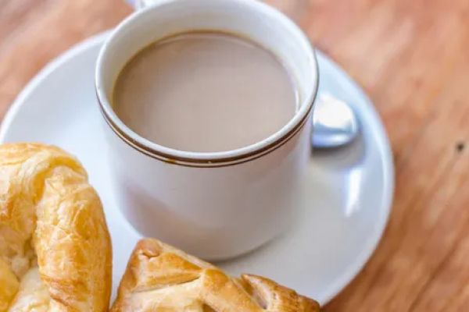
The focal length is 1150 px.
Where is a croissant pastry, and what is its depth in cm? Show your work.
Pixel: (197, 285)
Opposite edges: (123, 276), (317, 304)
Size in the image = sqrt((317 - 123)^2 + (304 - 276)^2) = 196 px
True size ≈ 6.8 cm
Depth = focal length * true size / size in the image = 1150 * 6.8 / 196 = 39.9 cm
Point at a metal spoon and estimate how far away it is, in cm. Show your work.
Pixel: (333, 122)
Opposite edges: (330, 94), (335, 147)
Size in the image = sqrt((335 - 330)^2 + (147 - 94)^2) = 53 px
True size ≈ 2.2 cm
Depth = focal length * true size / size in the image = 1150 * 2.2 / 53 = 47.7 cm
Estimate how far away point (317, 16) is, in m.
0.525
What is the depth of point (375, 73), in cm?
51.0
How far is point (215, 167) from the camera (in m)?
0.396
